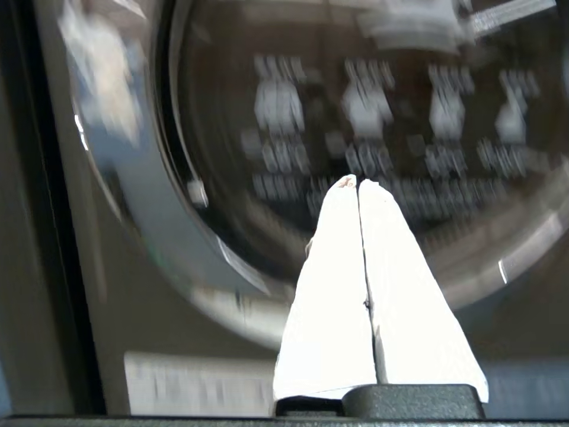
Input: Find which of pixel (251, 387) and the dryer door at (392, 148) lies farther from the camera.
Output: Pixel (251, 387).
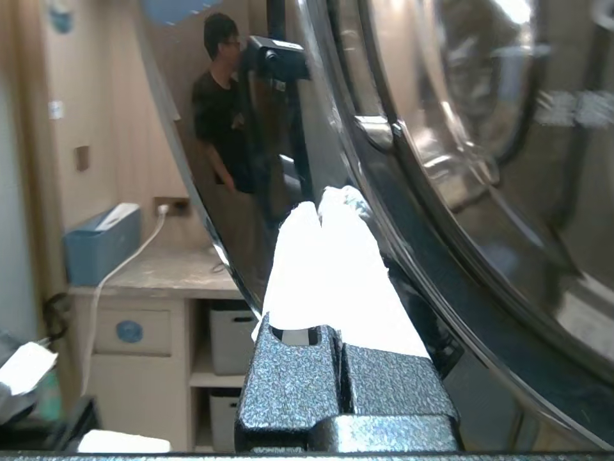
Input: Find which of pixel (154, 432) and pixel (32, 286) lies farther from the camera.
Output: Pixel (154, 432).
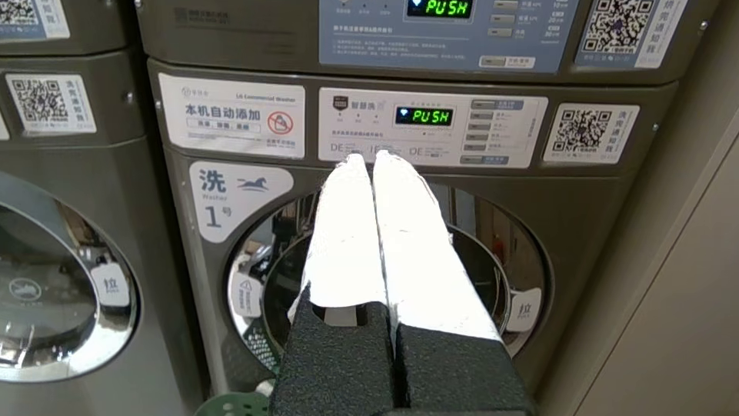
Input: Find which of pixel (695, 35) and pixel (243, 298) lies farther from the camera.
Output: Pixel (243, 298).
